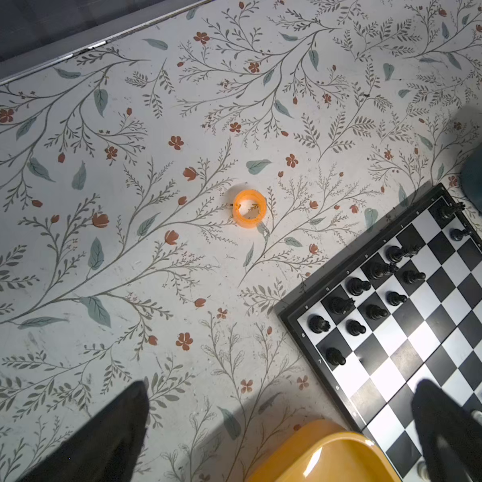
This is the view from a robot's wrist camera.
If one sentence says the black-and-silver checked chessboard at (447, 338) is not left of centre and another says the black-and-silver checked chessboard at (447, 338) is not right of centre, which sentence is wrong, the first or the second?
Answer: The second.
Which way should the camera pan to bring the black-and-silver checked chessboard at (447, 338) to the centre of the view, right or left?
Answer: Right.
